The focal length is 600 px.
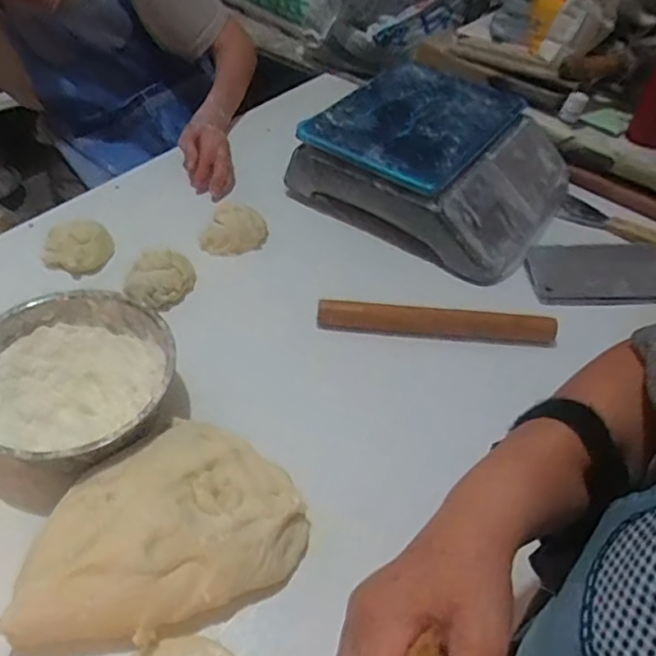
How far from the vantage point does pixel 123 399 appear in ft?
2.099

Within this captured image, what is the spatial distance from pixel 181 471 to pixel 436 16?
142.1 cm

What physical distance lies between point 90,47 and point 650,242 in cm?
103.4

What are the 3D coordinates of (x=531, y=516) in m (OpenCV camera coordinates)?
(0.109, 0.101, 0.322)

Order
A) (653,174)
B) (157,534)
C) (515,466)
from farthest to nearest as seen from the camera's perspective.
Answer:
(653,174)
(157,534)
(515,466)

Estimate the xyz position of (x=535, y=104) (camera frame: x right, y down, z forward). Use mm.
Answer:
(341, -367, 989)

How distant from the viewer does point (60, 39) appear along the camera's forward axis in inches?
43.88

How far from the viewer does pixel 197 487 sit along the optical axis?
21.17 inches

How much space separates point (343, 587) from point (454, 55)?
934 millimetres

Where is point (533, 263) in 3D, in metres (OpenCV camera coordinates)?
(0.285, -0.090, 0.836)

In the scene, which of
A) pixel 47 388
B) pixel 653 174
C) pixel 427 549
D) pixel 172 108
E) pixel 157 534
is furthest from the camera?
pixel 172 108

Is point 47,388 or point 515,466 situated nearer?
point 515,466

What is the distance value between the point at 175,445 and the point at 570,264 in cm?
59.2

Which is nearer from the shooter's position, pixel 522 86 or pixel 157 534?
pixel 157 534

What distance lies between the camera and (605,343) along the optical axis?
0.826 meters

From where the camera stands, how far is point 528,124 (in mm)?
937

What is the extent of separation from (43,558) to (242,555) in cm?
15.8

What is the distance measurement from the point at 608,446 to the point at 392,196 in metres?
0.524

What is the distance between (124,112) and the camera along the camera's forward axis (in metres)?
1.209

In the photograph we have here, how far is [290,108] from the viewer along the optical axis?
104.7 cm

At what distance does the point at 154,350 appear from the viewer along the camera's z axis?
26.13 inches

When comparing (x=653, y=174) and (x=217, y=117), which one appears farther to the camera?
(x=217, y=117)

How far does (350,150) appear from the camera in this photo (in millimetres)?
838
